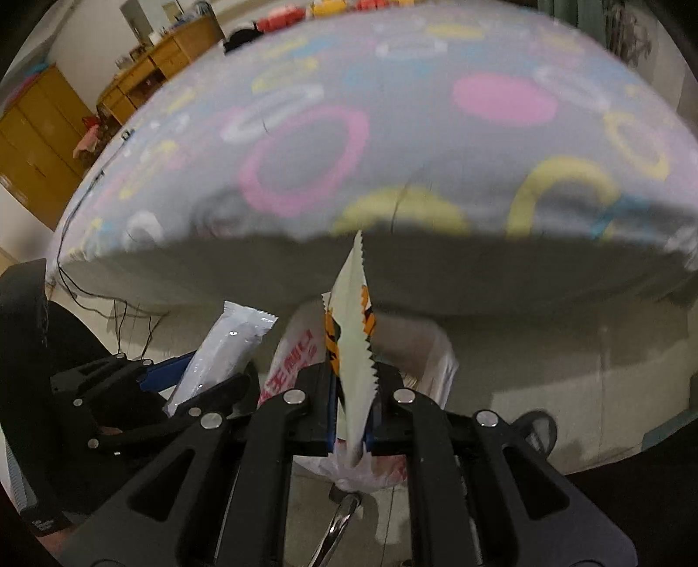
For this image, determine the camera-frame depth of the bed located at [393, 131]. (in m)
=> Estimated at 0.165 m.
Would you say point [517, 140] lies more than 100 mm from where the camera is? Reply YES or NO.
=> YES.
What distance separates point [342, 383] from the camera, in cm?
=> 8.7 cm or so.
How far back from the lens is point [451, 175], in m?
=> Maybe 0.149 m.
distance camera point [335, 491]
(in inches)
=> 15.9 in.
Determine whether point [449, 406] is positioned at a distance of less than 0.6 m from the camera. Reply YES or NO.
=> YES.
